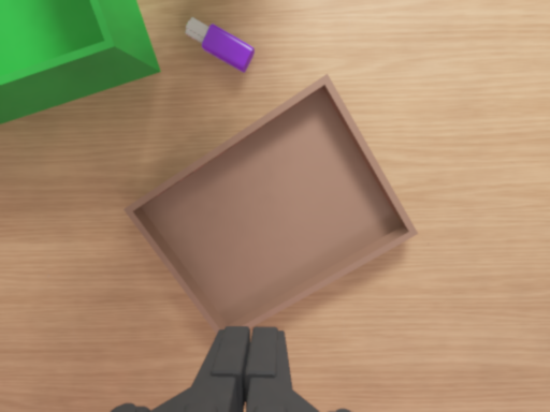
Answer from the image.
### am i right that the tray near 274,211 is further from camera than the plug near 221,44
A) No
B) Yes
B)

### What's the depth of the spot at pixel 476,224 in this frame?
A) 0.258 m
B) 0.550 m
A)

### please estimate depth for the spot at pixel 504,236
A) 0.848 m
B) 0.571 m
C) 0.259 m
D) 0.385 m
C)

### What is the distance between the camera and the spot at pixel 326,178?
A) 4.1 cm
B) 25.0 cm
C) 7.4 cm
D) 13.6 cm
B)

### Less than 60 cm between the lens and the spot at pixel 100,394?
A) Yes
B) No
A)

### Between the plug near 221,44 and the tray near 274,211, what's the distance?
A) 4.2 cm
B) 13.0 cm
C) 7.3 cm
B)

